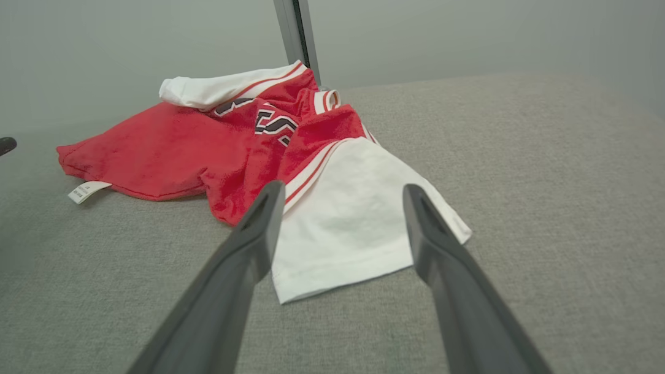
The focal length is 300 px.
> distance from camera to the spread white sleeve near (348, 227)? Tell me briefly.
Looks like 19.2 cm.
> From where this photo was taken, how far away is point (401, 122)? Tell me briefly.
About 30.7 cm from the camera.
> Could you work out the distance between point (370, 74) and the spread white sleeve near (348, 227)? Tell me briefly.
~54.8 cm
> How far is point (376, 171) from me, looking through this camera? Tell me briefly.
Estimated at 19.8 cm.
